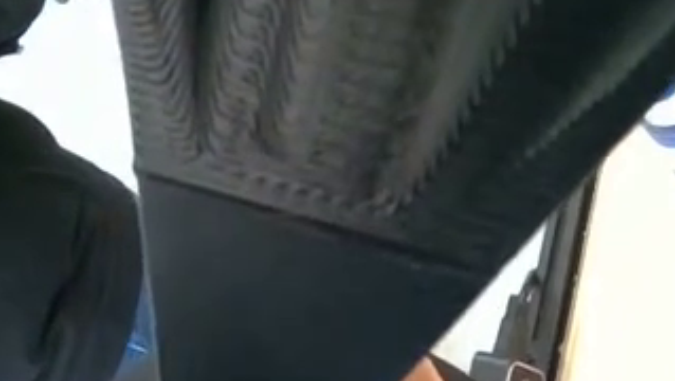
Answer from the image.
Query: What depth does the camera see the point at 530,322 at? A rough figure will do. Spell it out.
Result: Forty-seven centimetres.
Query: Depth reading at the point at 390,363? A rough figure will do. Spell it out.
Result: Six centimetres.
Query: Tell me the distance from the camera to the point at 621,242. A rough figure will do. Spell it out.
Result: Forty-seven centimetres.
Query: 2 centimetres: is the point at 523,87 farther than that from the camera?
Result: Yes.
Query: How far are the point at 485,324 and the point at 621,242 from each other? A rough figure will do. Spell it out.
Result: Ten centimetres.
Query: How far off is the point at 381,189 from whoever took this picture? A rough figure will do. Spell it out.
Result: Five centimetres.
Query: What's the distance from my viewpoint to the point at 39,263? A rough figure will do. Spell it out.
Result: Fifty-two centimetres.
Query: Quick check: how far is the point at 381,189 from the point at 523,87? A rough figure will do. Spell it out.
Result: One centimetre.
